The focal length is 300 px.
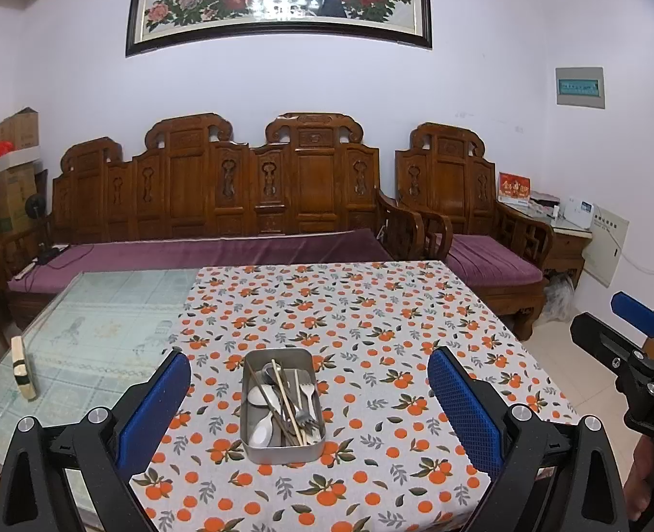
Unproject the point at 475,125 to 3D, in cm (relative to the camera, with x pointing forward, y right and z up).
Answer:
(155.5, 95.0, 88.1)

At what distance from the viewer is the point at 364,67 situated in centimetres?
138.3

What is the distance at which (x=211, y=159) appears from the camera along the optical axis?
1445 mm

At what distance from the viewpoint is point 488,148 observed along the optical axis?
1.604 meters

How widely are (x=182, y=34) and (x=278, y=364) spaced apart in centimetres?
177.1

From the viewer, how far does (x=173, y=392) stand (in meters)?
0.091

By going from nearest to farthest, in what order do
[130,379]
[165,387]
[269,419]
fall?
1. [165,387]
2. [269,419]
3. [130,379]

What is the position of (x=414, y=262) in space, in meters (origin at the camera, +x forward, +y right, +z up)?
(1.021, 0.312, 0.012)

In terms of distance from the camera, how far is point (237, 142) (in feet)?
4.759

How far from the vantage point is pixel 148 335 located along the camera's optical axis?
60.3 cm

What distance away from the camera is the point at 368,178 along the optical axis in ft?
5.158

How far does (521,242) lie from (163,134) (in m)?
2.111

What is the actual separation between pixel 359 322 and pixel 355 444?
1.092 feet

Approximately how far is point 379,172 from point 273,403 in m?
1.403

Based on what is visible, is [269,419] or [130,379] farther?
[130,379]

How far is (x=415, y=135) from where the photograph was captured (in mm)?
1545

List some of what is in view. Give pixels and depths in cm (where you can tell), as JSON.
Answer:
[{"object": "carved wooden sofa", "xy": [223, 191], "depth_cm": 148.7}, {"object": "small pale block", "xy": [21, 369]}, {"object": "glass-topped table", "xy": [107, 320]}, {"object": "rectangular metal tin", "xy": [282, 451], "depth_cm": 34.7}, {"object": "orange-patterned tablecloth", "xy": [358, 326], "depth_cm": 68.8}]

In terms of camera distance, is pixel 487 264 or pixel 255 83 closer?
pixel 487 264
